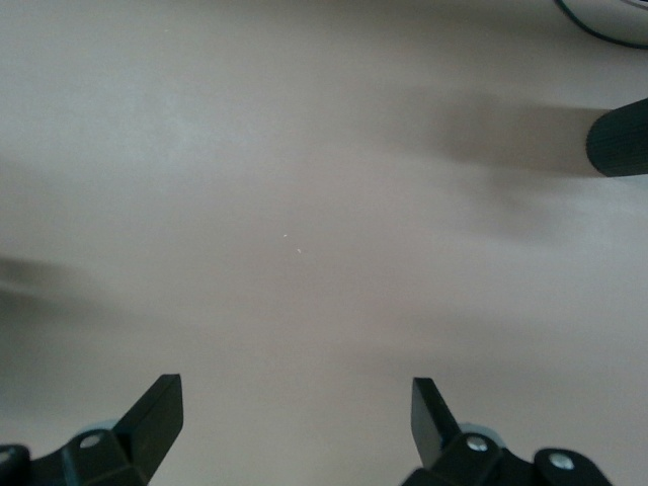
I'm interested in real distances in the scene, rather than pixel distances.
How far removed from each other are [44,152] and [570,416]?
0.88 meters

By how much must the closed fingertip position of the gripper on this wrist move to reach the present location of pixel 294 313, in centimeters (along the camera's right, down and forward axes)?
(-3.7, 4.2, 41.8)

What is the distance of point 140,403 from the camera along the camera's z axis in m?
0.12

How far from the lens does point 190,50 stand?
542 mm

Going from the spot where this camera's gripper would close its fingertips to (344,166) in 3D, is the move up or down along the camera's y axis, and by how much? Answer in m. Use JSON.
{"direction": "up", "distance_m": 0.171}

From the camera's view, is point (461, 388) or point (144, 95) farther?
point (461, 388)

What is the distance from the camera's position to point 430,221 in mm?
567

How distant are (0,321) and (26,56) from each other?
0.39 meters

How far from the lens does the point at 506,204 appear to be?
22.22 inches

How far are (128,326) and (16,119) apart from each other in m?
0.33

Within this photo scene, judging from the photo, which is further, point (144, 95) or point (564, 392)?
point (564, 392)

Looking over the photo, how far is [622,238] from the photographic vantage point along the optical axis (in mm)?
569

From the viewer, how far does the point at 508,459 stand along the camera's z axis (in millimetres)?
104

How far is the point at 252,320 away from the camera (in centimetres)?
58.3

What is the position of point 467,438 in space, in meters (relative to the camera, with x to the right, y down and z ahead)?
(0.039, 0.054, 0.107)

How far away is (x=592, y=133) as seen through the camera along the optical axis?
54.0cm

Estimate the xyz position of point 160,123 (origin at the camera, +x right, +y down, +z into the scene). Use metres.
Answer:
(-0.236, -0.173, 0.553)

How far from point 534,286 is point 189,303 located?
51.1 cm

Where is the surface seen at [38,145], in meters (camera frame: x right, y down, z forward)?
(-0.412, -0.142, 0.556)

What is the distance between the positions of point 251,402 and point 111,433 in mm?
523

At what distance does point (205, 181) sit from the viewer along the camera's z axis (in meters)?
0.56

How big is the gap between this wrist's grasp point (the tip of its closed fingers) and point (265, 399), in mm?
474

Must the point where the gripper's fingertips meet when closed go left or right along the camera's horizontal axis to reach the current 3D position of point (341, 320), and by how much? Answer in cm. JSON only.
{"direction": "right", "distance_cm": 3.3}

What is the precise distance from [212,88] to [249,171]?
126 millimetres
